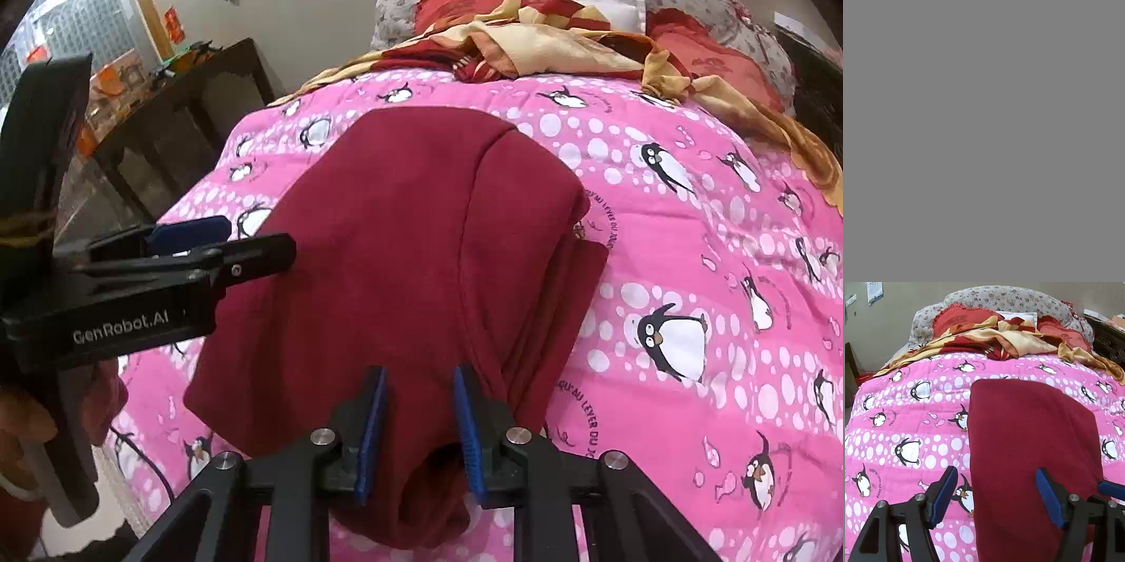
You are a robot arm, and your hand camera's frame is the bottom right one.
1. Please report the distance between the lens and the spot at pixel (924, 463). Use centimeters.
roughly 20.4 centimeters
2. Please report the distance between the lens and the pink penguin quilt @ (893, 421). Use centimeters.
roughly 24.6 centimeters
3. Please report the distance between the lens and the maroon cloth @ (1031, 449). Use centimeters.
roughly 14.1 centimeters
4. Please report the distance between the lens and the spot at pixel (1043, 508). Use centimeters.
roughly 10.2 centimeters
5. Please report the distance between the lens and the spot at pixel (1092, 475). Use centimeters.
roughly 12.6 centimeters
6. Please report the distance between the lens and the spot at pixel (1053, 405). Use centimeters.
roughly 17.5 centimeters
